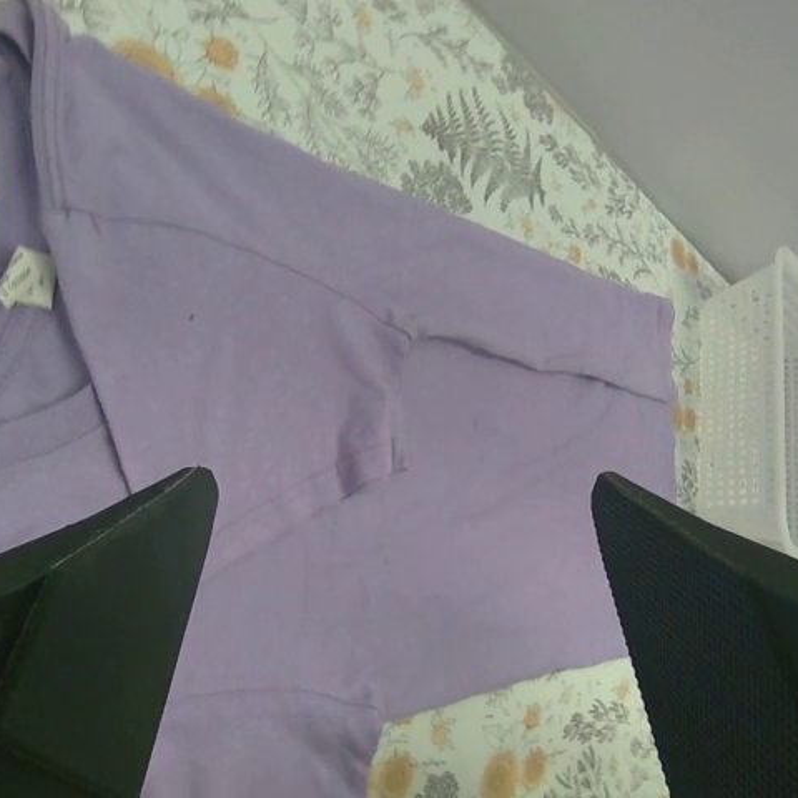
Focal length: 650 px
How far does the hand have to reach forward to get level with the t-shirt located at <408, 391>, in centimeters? 21.1 centimeters
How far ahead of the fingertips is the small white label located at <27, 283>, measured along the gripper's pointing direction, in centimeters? 14.1 centimeters
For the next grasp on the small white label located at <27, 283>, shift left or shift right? Left
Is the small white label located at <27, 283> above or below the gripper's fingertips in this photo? Above
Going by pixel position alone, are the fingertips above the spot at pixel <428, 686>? Yes
